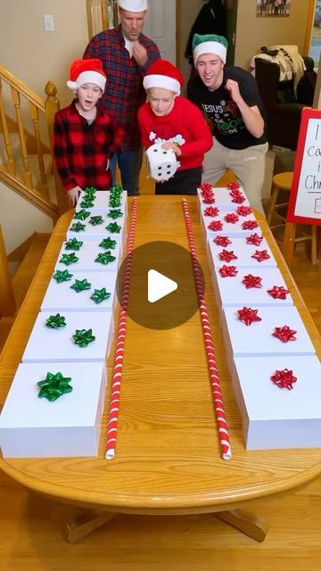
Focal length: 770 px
<question>what is distance of the red santa hat at (163, 77) to the camera
Round it.</question>
<answer>4.1 m.</answer>
